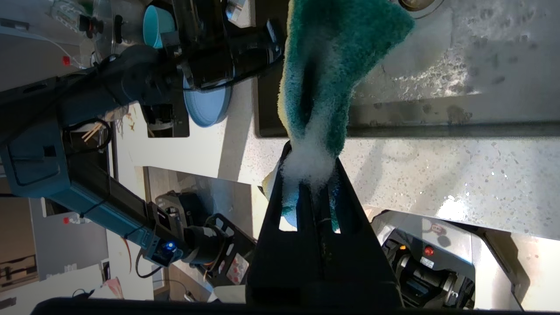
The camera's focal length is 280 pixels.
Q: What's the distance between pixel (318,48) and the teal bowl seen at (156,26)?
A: 786 mm
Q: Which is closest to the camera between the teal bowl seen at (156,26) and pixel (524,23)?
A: pixel (524,23)
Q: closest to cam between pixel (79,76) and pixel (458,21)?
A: pixel (79,76)
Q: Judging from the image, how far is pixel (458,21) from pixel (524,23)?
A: 91 mm
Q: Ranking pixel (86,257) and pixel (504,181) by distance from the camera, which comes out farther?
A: pixel (86,257)
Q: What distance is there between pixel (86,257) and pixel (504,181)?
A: 1839 mm
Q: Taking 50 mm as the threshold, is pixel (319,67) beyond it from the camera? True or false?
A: true
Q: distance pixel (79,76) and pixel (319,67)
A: 389 mm
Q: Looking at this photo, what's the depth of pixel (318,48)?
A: 98 mm
